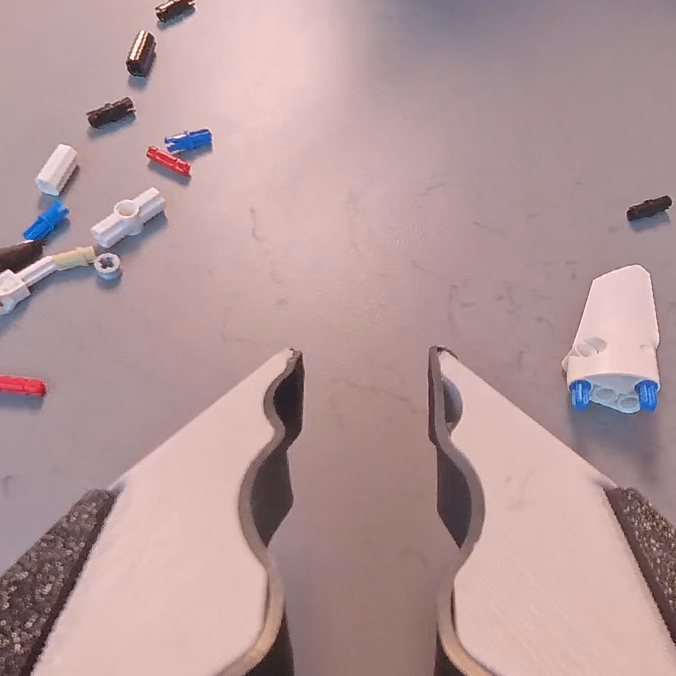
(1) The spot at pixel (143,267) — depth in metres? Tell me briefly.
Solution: Somewhere near 0.212 m.
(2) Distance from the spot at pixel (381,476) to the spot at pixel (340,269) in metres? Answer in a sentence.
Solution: It comes to 0.072 m.
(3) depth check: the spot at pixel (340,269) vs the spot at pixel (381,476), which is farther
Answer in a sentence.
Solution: I'd go with the spot at pixel (340,269).
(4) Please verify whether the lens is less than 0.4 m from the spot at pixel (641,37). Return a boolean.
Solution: True
